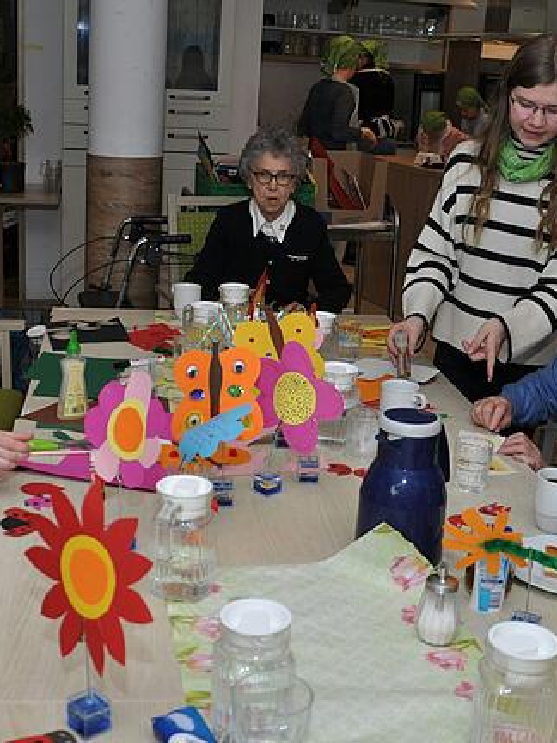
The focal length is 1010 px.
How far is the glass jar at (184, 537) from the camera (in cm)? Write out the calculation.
Endpoints: (187, 474), (183, 601)
True span: about 19.4 cm
Span in pixels = sqrt((187 - 183)^2 + (601 - 474)^2) = 127 px
Distance from the camera = focal length * true span / span in pixels = 1010 * 19.4 / 127 = 154.3 cm
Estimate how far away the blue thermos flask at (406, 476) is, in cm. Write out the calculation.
Endpoints: (435, 413), (419, 553)
True span: about 22.2 cm
Span in pixels = sqrt((435 - 419)^2 + (553 - 413)^2) = 141 px
Distance from the camera = focal length * true span / span in pixels = 1010 * 22.2 / 141 = 159.0 cm
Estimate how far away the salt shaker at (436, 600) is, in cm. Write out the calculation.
Endpoints: (440, 563), (440, 647)
True span: about 11.7 cm
Span in pixels = 647 - 563 = 84 px
Distance from the camera = focal length * true span / span in pixels = 1010 * 11.7 / 84 = 140.7 cm
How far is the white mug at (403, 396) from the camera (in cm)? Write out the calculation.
Endpoints: (379, 398), (426, 398)
True span: about 9.8 cm
Span in pixels = 426 - 379 = 47 px
Distance from the camera = focal length * true span / span in pixels = 1010 * 9.8 / 47 = 210.6 cm
